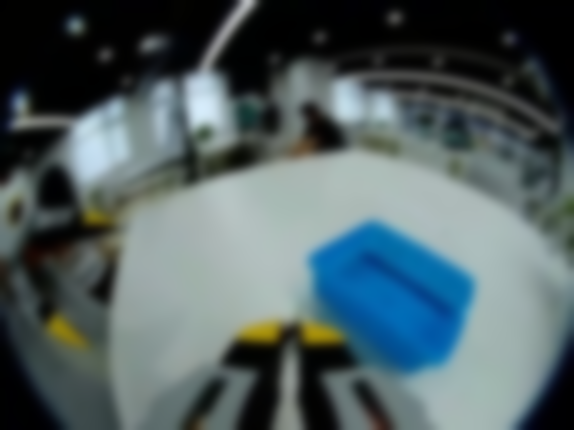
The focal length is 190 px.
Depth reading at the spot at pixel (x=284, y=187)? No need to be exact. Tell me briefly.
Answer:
Estimated at 526 mm.
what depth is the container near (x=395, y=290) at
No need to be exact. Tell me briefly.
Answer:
It's 207 mm away.
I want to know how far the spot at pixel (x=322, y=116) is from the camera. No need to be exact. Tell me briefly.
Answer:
Approximately 1742 mm.
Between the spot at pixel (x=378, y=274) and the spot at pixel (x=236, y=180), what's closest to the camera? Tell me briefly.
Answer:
The spot at pixel (x=378, y=274) is closest.
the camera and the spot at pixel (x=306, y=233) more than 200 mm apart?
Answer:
yes
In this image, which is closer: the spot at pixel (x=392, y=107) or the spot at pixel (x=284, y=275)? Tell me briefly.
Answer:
The closer one is the spot at pixel (x=284, y=275).
